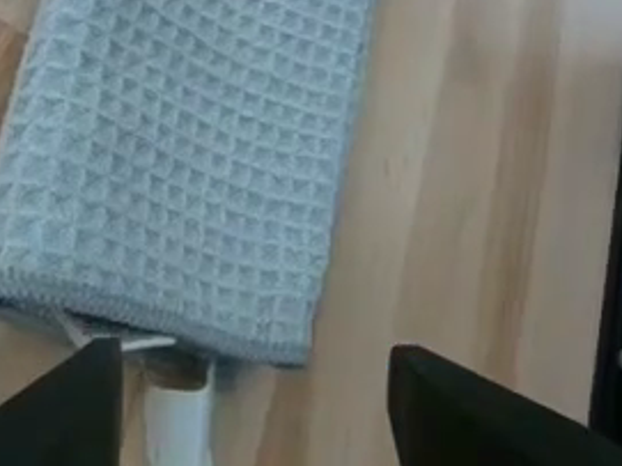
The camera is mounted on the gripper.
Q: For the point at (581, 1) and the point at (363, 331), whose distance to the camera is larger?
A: the point at (581, 1)
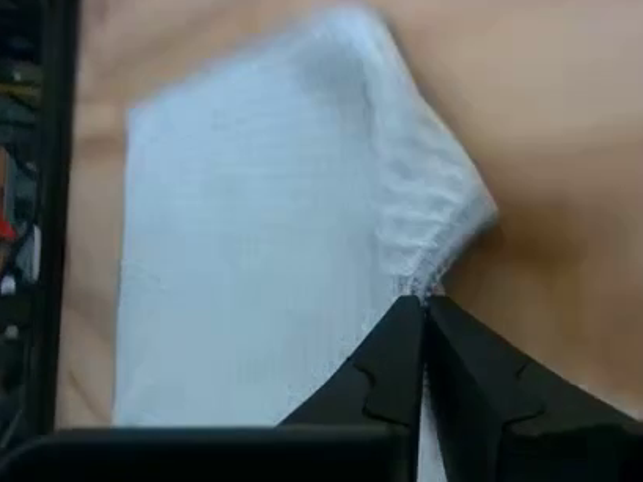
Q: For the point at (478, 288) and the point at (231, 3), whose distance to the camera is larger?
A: the point at (231, 3)
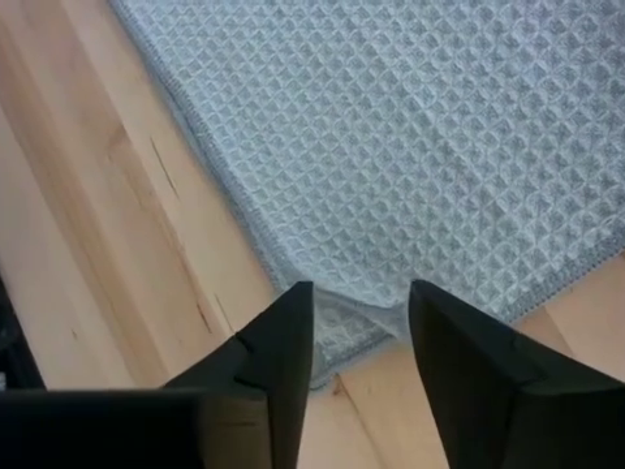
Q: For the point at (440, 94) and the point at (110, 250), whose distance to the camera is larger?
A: the point at (110, 250)
